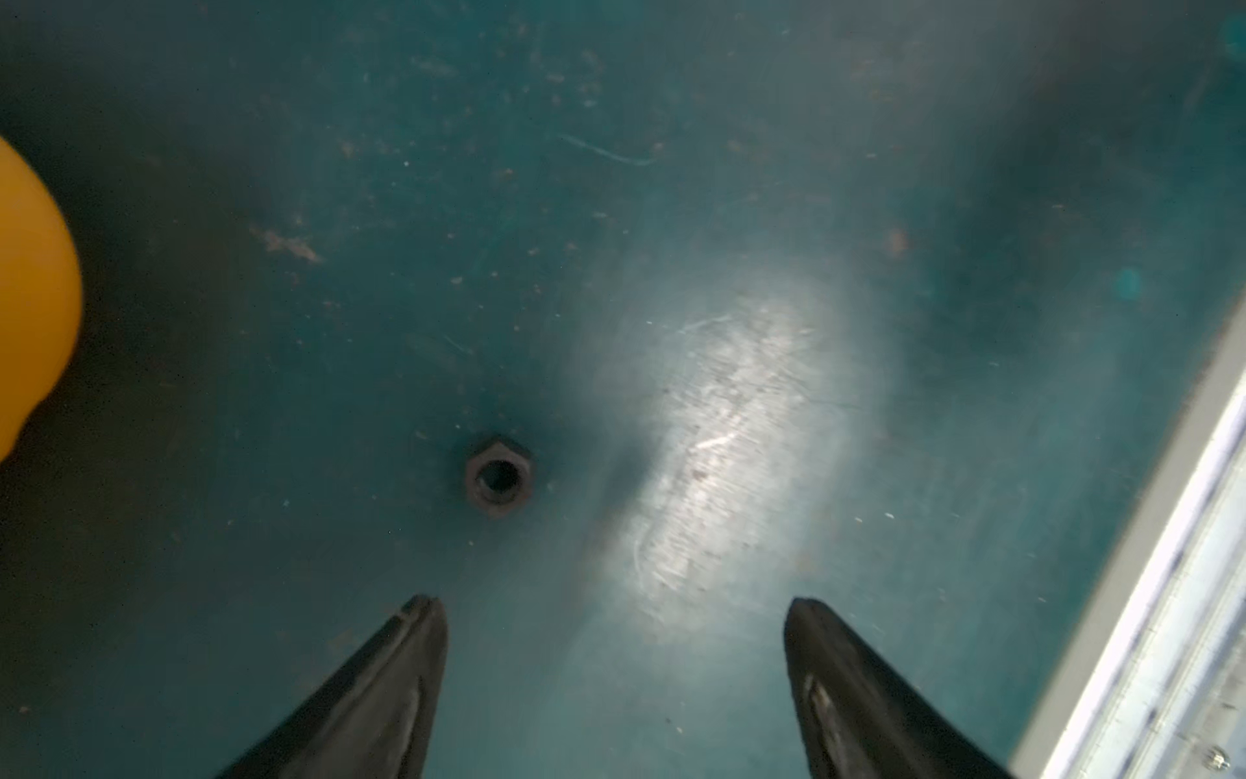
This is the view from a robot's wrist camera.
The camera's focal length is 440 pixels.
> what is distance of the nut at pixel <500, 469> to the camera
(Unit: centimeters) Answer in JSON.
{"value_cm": 12.2}
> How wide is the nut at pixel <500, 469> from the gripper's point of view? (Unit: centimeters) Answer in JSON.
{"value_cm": 2.0}
